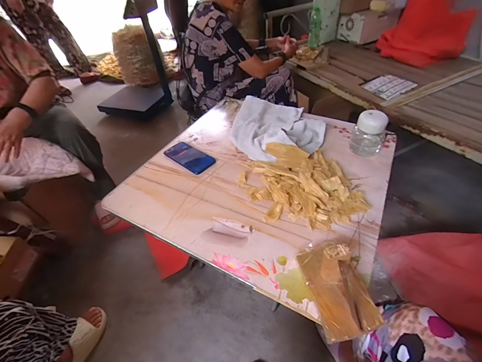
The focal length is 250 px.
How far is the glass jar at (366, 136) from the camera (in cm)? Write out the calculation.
Endpoints: (376, 109), (360, 156)
Real size: about 12.9 cm
Size in pixels = sqrt((376 - 360)^2 + (156 - 109)^2) = 50 px
Distance = focal length * real size / size in pixels = 250 * 12.9 / 50 = 64.5 cm
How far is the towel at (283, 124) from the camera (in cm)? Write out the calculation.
Endpoints: (232, 123), (322, 145)
Real size: about 28.1 cm
Size in pixels = sqrt((322 - 232)^2 + (145 - 123)^2) = 93 px
Distance = focal length * real size / size in pixels = 250 * 28.1 / 93 = 75.5 cm
